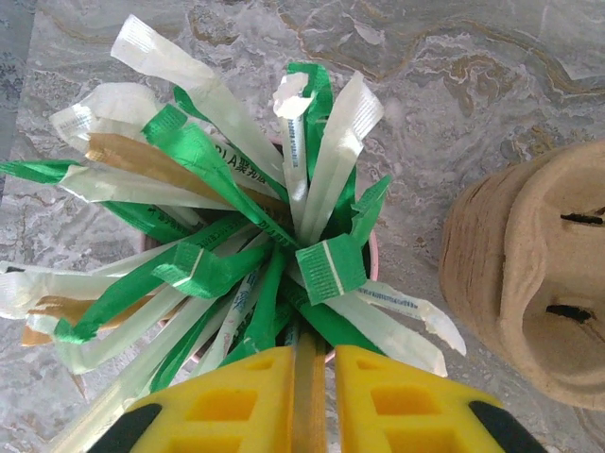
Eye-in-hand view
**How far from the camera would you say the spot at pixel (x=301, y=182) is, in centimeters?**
approx. 12.7 centimeters

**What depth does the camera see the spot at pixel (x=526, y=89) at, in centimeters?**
approx. 28.4 centimeters

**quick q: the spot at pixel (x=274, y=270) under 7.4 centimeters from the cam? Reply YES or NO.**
NO

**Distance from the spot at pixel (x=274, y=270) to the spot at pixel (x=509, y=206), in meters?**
approx. 0.099 meters

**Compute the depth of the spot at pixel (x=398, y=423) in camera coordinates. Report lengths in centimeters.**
approx. 5.7 centimeters

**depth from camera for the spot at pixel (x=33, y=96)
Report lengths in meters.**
approx. 0.364 meters

